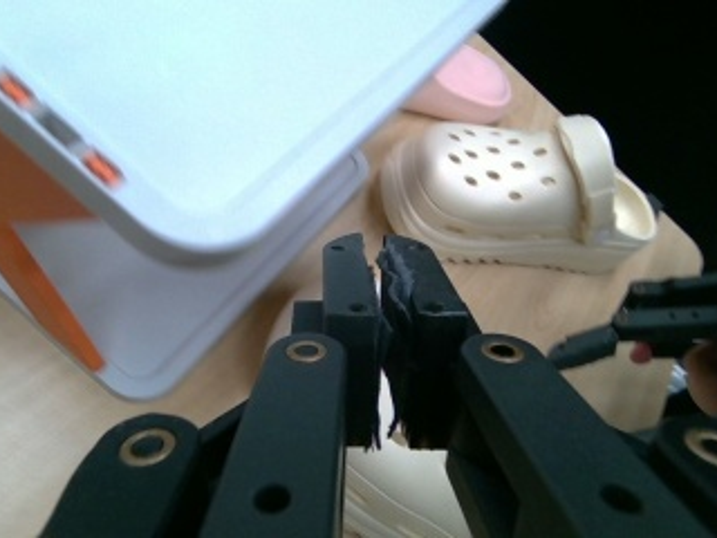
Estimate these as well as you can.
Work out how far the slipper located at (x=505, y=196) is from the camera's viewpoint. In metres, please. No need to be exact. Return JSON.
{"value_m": 0.34}
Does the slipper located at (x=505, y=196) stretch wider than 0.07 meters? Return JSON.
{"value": true}
